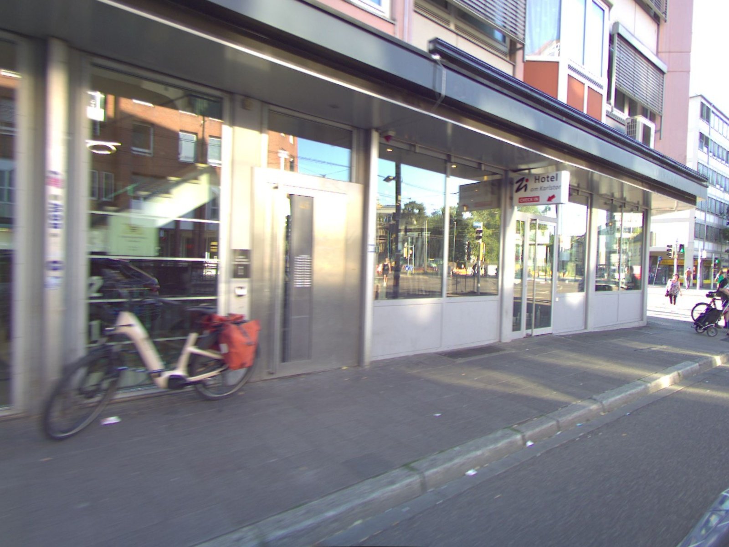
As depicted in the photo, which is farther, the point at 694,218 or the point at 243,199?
the point at 694,218

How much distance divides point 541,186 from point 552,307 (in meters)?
2.77

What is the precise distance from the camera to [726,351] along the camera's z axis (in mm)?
8131

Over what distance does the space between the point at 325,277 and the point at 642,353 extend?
5588 mm

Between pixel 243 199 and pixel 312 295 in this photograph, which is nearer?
pixel 243 199

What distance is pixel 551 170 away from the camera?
7327mm

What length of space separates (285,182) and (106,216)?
1801 mm

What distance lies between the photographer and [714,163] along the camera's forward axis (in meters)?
49.0

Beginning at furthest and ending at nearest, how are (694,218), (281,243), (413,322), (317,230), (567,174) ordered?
1. (694,218)
2. (567,174)
3. (413,322)
4. (317,230)
5. (281,243)

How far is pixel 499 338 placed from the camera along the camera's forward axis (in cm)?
793

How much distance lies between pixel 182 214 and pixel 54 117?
1.26 metres

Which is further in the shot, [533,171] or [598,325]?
[598,325]

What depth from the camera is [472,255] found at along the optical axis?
817cm

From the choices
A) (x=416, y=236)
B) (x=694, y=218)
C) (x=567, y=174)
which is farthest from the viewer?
(x=694, y=218)

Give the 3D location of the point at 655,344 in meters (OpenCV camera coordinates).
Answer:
(5.52, 1.30, 8.47)

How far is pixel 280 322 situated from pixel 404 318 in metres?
2.05

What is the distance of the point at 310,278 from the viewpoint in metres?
5.36

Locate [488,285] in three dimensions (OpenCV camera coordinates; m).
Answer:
(2.23, 0.20, 8.10)

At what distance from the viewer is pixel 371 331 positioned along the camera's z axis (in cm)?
604

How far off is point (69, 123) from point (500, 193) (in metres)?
6.45

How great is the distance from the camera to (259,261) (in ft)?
16.2

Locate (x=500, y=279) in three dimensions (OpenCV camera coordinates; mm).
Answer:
(2400, 104, 7971)

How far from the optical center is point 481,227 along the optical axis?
318 inches
